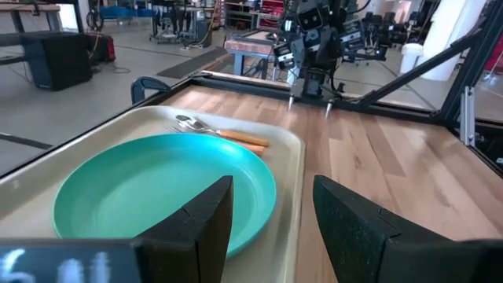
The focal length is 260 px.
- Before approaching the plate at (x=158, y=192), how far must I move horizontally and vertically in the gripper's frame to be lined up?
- 13.6 cm left; 12.0 cm down
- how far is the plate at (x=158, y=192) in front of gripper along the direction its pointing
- 19.6 cm
